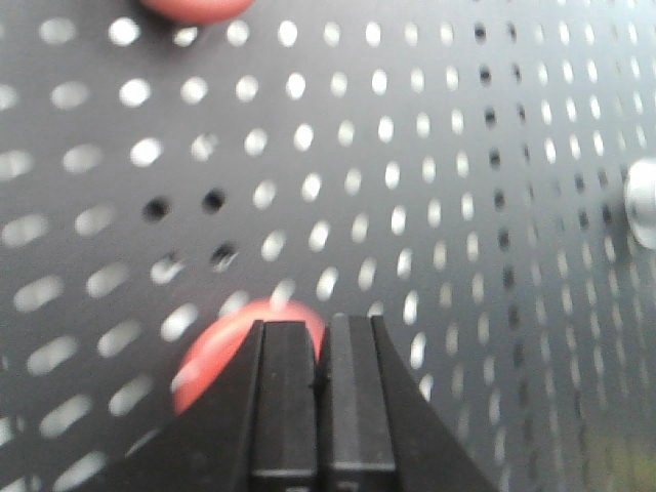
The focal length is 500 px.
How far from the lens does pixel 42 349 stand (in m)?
0.13

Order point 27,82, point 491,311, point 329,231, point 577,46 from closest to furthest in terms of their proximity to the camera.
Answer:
point 27,82, point 329,231, point 491,311, point 577,46

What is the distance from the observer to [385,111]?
174 millimetres

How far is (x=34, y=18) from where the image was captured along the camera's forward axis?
130mm

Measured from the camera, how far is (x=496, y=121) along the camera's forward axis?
200 mm

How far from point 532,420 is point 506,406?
0.02 metres

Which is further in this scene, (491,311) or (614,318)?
(614,318)

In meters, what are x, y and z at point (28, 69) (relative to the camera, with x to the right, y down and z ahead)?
(-0.073, -0.039, 0.127)

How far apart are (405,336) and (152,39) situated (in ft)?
0.41

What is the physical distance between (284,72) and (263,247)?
0.06 metres

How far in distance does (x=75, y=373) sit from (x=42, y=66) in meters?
0.08

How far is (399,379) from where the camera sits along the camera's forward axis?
0.289ft

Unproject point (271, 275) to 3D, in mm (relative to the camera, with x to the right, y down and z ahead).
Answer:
(-15, 16, 156)

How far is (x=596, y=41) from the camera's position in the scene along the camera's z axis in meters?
0.23

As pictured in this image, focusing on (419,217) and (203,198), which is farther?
(419,217)

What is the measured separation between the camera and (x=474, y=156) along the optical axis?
19.4cm

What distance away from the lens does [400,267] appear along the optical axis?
177mm

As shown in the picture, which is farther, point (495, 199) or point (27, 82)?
point (495, 199)

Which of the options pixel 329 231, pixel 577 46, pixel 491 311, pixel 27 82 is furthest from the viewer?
pixel 577 46

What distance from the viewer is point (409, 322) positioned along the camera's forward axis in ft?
0.59

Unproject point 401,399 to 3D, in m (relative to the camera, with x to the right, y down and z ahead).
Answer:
(0.013, 0.029, 0.082)

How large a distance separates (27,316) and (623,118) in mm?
253

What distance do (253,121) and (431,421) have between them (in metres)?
0.10
